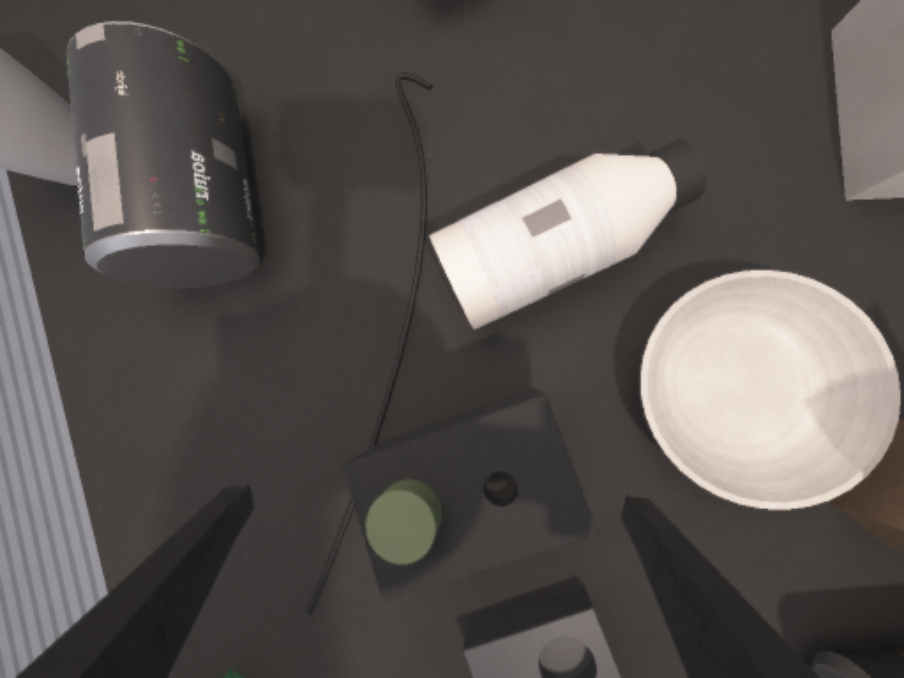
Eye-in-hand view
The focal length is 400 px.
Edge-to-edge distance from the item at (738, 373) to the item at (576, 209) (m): 0.029
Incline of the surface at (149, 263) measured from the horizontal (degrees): 90
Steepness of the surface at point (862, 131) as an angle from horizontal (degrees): 90
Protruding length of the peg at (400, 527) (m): 0.014
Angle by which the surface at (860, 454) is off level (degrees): 62
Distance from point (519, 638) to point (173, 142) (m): 0.280
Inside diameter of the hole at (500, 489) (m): 0.013
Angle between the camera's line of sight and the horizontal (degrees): 81
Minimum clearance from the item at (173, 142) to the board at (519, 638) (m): 0.223
